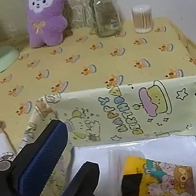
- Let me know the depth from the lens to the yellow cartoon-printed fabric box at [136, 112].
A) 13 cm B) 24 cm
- B
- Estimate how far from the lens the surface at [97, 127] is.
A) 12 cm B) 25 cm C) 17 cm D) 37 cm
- B
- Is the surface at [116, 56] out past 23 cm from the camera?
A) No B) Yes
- B
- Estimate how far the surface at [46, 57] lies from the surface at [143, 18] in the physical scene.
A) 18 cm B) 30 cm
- B
